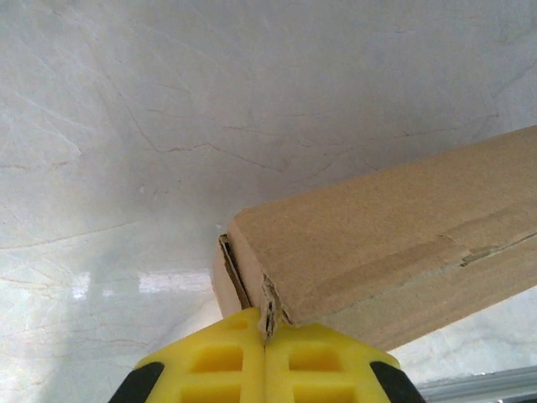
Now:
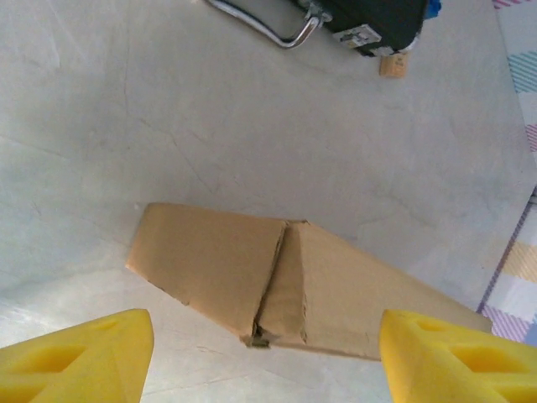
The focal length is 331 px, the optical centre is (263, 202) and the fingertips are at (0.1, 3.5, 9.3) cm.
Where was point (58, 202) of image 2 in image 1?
[155, 257]
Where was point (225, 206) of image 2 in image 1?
[305, 175]
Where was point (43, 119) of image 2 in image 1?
[99, 203]
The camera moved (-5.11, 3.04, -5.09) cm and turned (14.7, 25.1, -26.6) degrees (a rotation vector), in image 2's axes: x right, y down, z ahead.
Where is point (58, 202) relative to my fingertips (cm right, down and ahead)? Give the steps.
Same point in image 1: (155, 257)
Lens distortion: small
Corrected for the turn = (155, 257) rotated by (-14.7, -25.1, 26.6) degrees = (-105, 261)
Shift in x = -105 - 58 = -163 px
Pixels from centre = -105 - 263 = -368 px
Depth = (focal length * move right - pixels from centre * move ahead) / shift = (331 * (-5.11) - (-368) * (-5.09)) / (-163) = (-1691.41 - 1873.12) / (-163) = -3564.53 / (-163) = 21.9 cm
Right of the camera ≈ -13.8 cm
Down from the camera ≈ 0.0 cm
Offset = (right, down, depth) - fingertips = (-13.8, 0.0, 21.9) - (0.1, 3.5, 9.3) = (-13.9, -3.5, 12.6) cm
Between the fingers? no
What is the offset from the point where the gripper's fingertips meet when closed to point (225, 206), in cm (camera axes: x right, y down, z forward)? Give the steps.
Same point in image 1: (305, 175)
Lens distortion: small
Corrected for the turn = (305, 175) rotated by (-14.7, -25.1, 26.6) degrees = (148, 247)
Shift in x = 148 - 225 = -77 px
Pixels from centre = 148 - 263 = -115 px
Depth = (focal length * move right - pixels from centre * move ahead) / shift = (331 * (-5.11) - (-115) * (-5.09)) / (-77) = (-1691.41 - 585.35) / (-77) = -2276.76 / (-77) = 29.6 cm
Right of the camera = (x - centre x) * depth / focal length = (225 - 263) * 29.6 / 331 = -3.4 cm
Down from the camera = (y - centre y) * depth / focal length = (206 - 202) * 29.6 / 331 = 0.4 cm
Offset = (right, down, depth) - fingertips = (-3.4, 0.4, 29.6) - (0.1, 3.5, 9.3) = (-3.5, -3.1, 20.3) cm
Between the fingers? no
